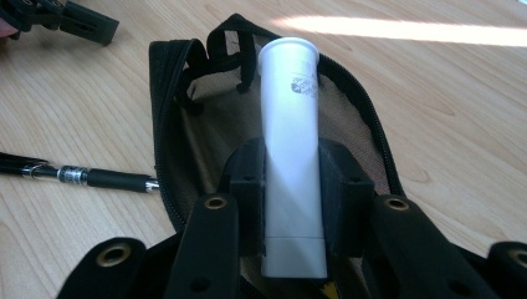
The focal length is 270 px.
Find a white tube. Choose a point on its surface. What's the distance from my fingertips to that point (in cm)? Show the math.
Where the fingertips would meet: pixel (284, 164), depth ≈ 11.2 cm
White tube: pixel (290, 125), depth ≈ 10.2 cm
Ahead = object depth - fingertip depth = 10.2 - 11.2 = -1.0 cm
Right of the fingertips ≈ 0.1 cm
Down from the fingertips ≈ -1.6 cm
Distance = sqrt(ahead^2 + right^2 + down^2) = sqrt((-1.0)^2 + 0.1^2 + (-1.6)^2) = 1.9 cm
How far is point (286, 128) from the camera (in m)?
0.102
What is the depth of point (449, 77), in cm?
22.4
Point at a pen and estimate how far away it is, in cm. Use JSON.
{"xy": [87, 176], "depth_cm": 16.9}
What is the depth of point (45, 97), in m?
0.214
